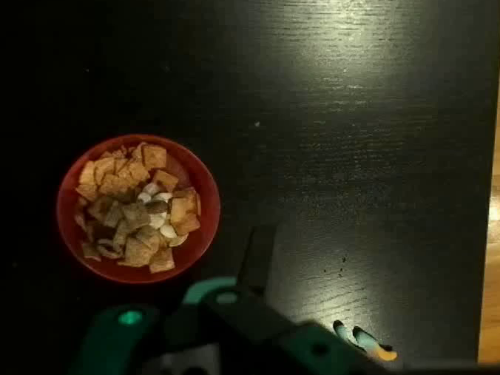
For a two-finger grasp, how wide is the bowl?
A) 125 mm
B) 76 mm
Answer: A) 125 mm
